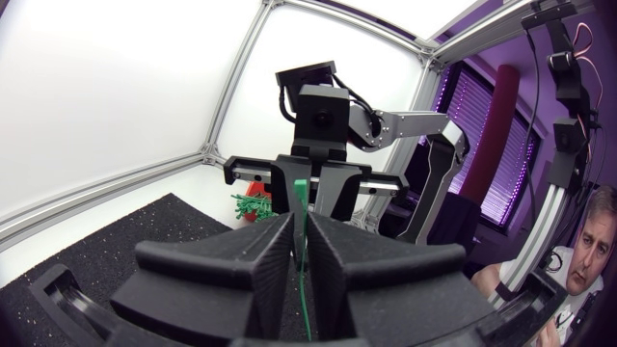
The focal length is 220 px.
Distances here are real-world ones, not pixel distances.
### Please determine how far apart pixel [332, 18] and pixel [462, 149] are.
Straight line: 72 centimeters.

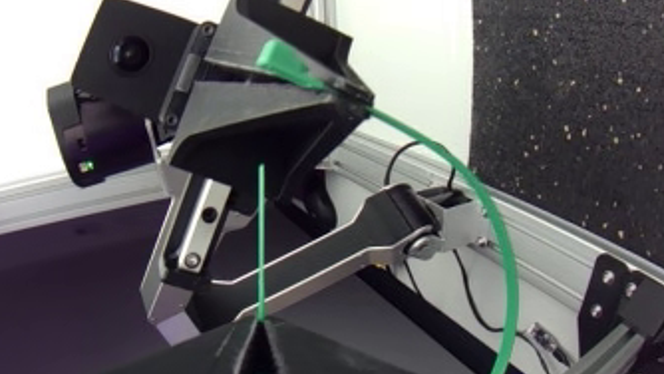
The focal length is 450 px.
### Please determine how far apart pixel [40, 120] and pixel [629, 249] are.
Straight line: 83 centimeters.

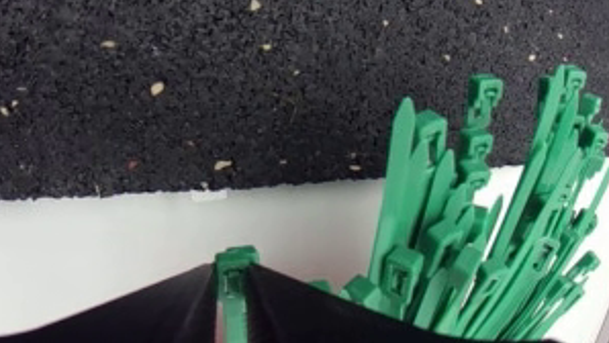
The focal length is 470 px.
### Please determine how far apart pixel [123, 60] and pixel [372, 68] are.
Straight line: 10 centimeters.

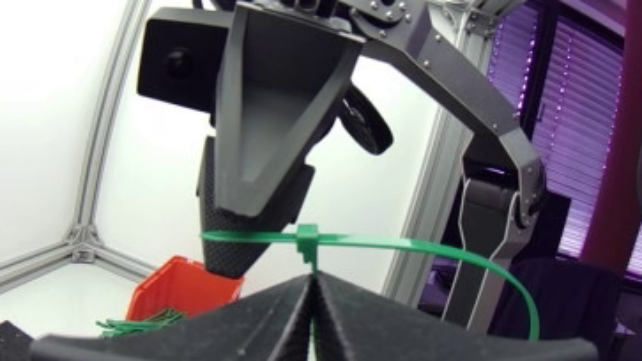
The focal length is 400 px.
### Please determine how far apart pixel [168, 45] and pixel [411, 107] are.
Straight line: 68 centimeters.

